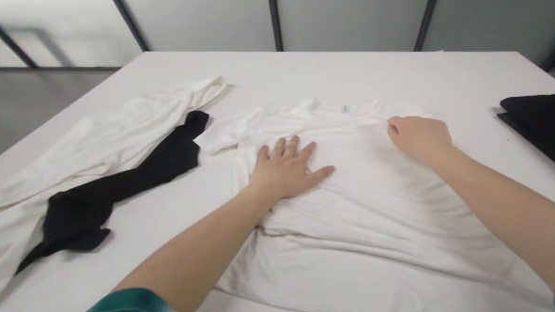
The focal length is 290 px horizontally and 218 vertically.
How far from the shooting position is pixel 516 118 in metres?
0.54

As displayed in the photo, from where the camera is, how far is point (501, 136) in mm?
524

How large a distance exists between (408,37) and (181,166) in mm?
2010

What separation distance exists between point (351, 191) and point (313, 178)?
6.4 centimetres

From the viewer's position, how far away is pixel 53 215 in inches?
18.95

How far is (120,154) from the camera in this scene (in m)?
0.56

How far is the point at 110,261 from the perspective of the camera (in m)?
0.46

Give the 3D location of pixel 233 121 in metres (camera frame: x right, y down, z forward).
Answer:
(-0.090, -0.098, 0.627)

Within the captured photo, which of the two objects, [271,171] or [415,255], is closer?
[415,255]

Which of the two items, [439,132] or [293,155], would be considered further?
[293,155]

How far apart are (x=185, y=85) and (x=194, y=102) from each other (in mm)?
100

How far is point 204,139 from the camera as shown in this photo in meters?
0.59

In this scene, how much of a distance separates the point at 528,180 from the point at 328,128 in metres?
0.36

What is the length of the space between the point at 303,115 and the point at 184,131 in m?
0.25

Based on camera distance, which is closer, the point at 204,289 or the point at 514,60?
the point at 204,289

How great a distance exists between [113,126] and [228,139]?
0.23m

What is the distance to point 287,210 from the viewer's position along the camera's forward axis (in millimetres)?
450

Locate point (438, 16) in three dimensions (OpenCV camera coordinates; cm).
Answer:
(105.8, -121.1, 162.6)

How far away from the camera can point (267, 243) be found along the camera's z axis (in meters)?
0.42

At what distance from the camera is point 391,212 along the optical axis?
434 mm

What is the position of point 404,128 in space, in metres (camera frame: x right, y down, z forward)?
(0.209, -0.059, 0.455)

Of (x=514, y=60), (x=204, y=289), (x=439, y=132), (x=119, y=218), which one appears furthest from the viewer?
(x=514, y=60)

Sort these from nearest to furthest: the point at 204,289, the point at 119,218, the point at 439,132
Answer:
the point at 204,289, the point at 439,132, the point at 119,218
